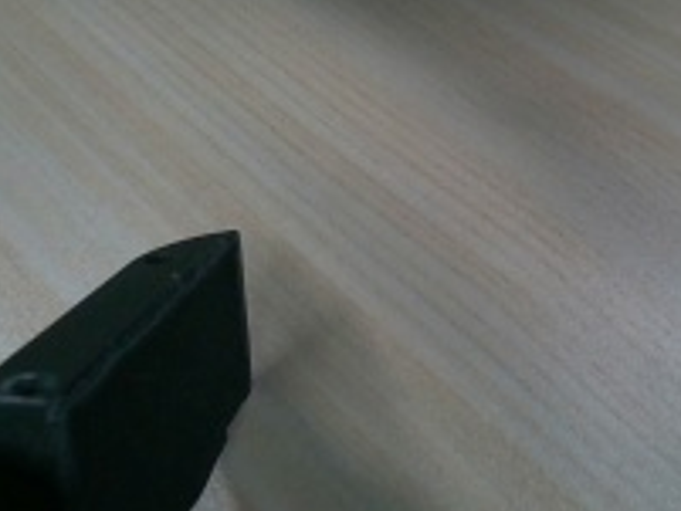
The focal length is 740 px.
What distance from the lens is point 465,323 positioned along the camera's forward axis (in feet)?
0.347

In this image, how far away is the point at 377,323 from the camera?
10.8cm

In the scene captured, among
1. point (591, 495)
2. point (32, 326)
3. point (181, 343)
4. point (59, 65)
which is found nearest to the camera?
point (181, 343)

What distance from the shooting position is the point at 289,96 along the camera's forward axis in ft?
0.420

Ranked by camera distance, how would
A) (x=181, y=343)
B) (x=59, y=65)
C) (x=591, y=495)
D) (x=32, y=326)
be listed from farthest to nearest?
(x=59, y=65) > (x=32, y=326) > (x=591, y=495) > (x=181, y=343)

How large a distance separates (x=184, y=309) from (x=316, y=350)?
0.128 ft

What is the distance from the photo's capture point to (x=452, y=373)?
0.339 feet

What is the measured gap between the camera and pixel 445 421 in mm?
101

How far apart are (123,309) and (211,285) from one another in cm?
1.0

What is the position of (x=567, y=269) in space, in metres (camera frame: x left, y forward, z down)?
(-0.034, 0.106, 0.002)

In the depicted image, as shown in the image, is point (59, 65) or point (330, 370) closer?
point (330, 370)

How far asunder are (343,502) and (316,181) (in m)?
0.049

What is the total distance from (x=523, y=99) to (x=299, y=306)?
0.163 ft

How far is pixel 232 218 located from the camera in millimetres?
120

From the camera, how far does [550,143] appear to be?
0.115 meters

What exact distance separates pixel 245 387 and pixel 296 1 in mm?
71

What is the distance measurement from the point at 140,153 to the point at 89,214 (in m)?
0.012

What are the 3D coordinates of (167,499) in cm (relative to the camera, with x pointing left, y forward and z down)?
(1.5, 7.1, 2.2)

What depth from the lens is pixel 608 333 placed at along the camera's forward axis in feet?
0.331

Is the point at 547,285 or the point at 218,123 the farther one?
the point at 218,123

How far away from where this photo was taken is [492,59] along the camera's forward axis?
4.88 inches

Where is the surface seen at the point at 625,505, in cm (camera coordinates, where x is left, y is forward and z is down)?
(-3.6, 9.1, 3.2)
